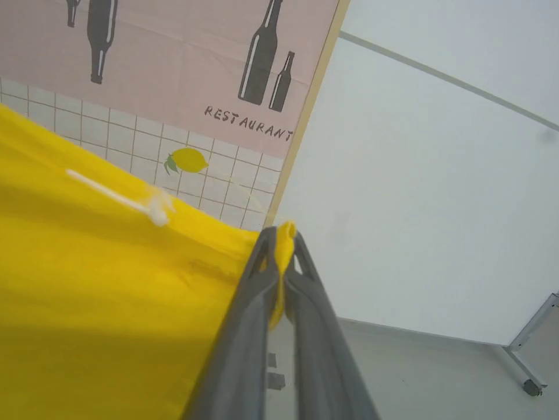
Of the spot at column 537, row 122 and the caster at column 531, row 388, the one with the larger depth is the caster at column 531, row 388.
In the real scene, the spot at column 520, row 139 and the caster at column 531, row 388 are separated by 95.7 centimeters, point to point.
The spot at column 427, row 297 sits 100.9 centimeters from the camera.
